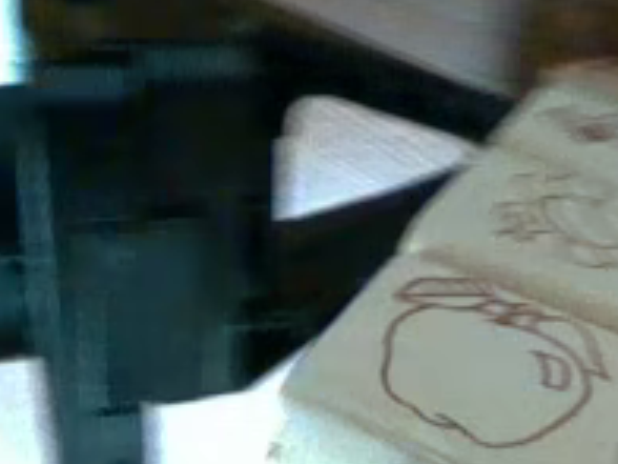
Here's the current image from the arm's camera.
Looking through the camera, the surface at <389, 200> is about 0.195 metres away.
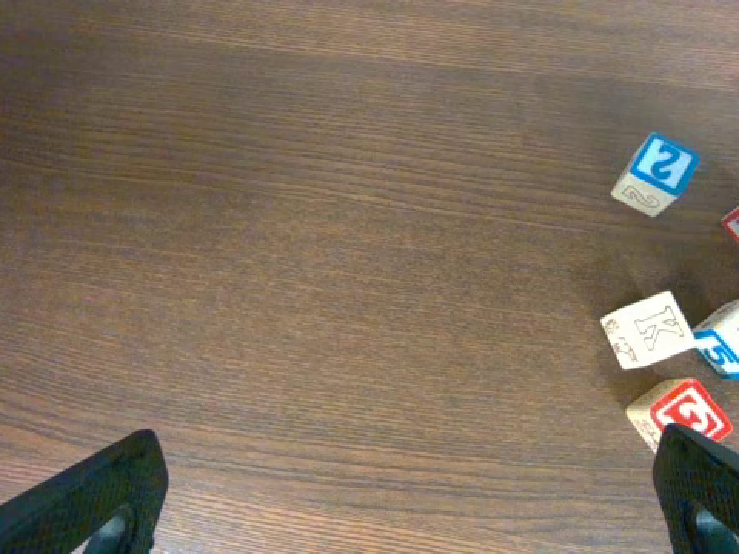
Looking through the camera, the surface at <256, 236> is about 0.314 metres away.
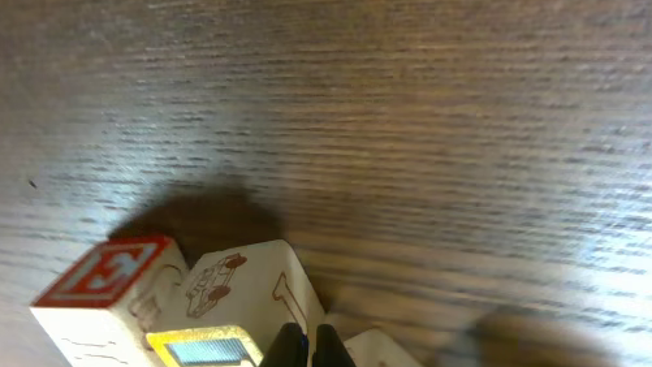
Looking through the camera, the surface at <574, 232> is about 0.094 metres away.
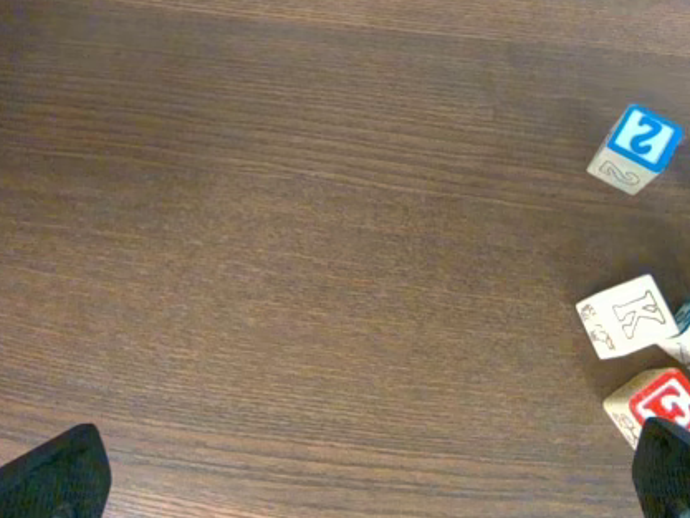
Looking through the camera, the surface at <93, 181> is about 0.326 metres away.
